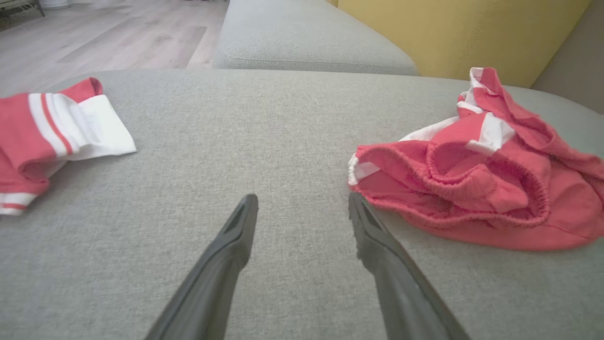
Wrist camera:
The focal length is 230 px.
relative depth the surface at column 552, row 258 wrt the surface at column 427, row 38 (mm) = -475
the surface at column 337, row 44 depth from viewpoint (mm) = 596
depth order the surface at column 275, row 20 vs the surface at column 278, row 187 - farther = surface at column 275, row 20
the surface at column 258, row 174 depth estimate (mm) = 194
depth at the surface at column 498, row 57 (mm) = 554
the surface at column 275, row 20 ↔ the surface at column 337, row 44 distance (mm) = 229
